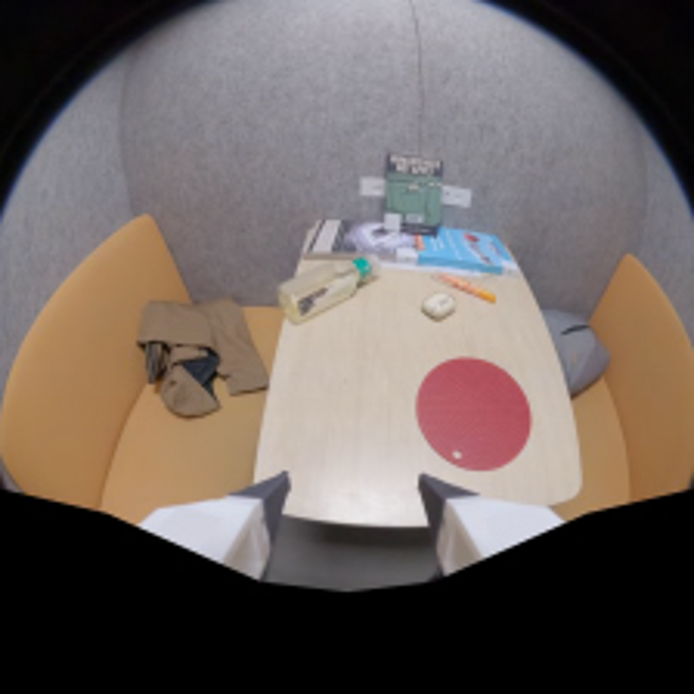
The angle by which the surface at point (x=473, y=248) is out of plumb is 87 degrees.
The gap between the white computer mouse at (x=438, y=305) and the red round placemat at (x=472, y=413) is 9.1cm.
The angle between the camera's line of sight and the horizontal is 48 degrees.
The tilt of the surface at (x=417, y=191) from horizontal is 77 degrees.
